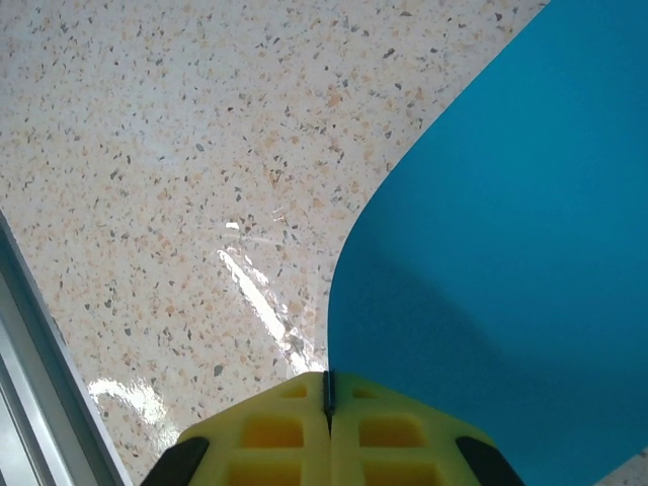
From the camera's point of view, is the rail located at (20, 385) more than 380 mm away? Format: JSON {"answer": false}
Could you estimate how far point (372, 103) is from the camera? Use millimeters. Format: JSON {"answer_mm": 139}
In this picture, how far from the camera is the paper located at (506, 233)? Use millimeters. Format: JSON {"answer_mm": 115}
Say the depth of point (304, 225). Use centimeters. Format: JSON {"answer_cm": 14.4}
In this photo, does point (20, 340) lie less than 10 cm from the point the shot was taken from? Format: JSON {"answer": false}
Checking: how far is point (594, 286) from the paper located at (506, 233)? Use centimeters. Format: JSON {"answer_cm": 2.6}
